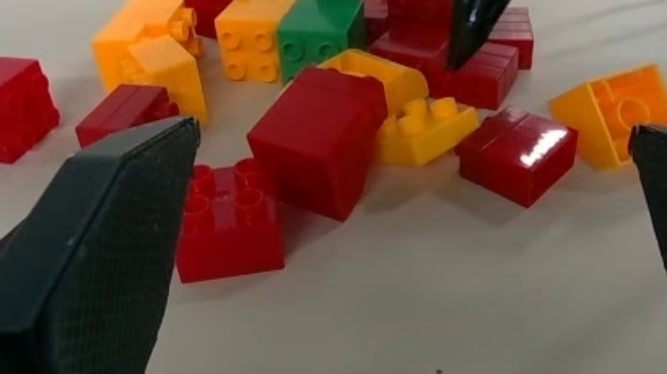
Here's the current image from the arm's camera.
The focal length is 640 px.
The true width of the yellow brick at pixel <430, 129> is 2.3 cm.
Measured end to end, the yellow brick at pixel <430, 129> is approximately 3.6 cm.
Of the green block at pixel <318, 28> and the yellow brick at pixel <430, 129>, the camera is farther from the green block.
